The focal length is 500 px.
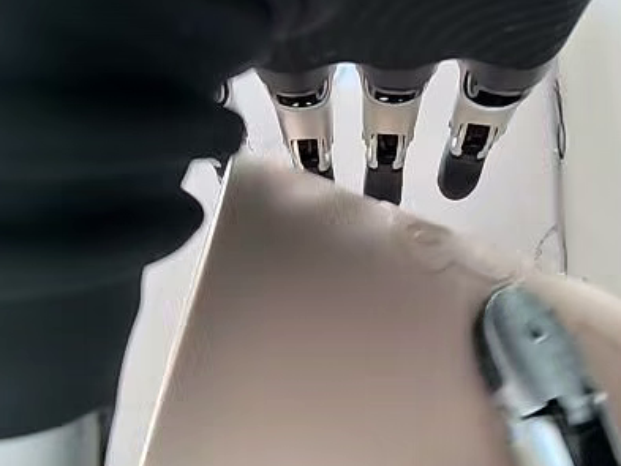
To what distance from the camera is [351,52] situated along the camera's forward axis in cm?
8.5

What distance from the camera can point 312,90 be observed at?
11.8 centimetres

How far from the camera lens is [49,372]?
67 millimetres

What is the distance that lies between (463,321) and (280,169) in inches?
3.09

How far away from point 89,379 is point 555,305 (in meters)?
0.16

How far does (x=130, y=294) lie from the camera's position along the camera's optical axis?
0.07 meters

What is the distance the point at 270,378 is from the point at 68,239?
0.10 metres

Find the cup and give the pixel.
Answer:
[365, 375]

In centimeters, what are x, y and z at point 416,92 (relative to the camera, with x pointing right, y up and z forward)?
(2.8, 3.7, 13.4)

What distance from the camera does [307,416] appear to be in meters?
0.15

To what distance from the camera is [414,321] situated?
158 millimetres

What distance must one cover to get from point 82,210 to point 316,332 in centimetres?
10.1

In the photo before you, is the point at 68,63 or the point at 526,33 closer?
the point at 68,63

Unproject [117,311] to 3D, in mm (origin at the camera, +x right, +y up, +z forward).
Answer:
(-27, -11, 73)

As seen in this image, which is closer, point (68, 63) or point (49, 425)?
point (68, 63)

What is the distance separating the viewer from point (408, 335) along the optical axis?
15.7 centimetres

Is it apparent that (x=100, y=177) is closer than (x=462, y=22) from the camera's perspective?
Yes

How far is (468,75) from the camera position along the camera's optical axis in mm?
118
